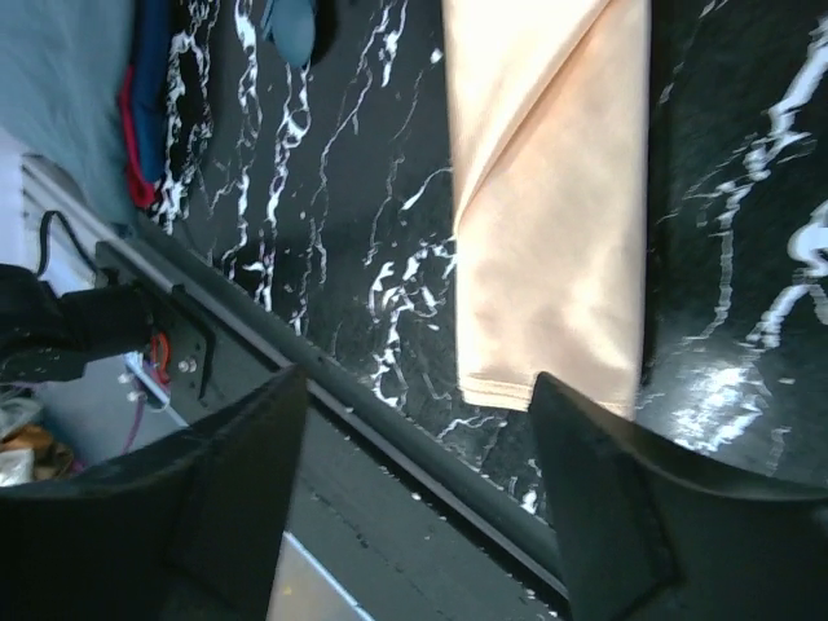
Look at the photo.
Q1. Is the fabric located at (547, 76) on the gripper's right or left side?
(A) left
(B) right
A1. B

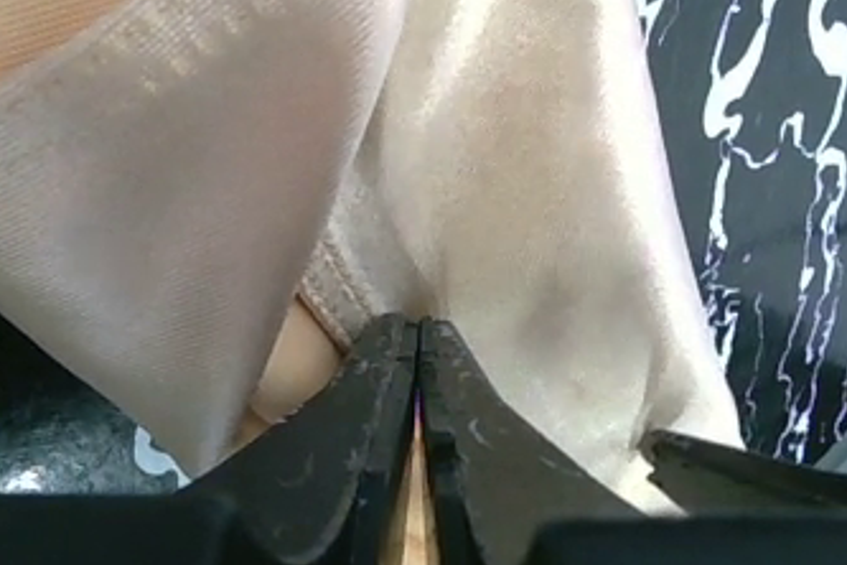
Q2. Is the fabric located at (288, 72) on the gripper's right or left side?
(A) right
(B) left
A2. B

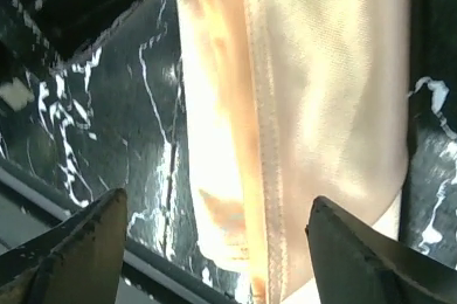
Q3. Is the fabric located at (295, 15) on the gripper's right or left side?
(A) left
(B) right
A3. B

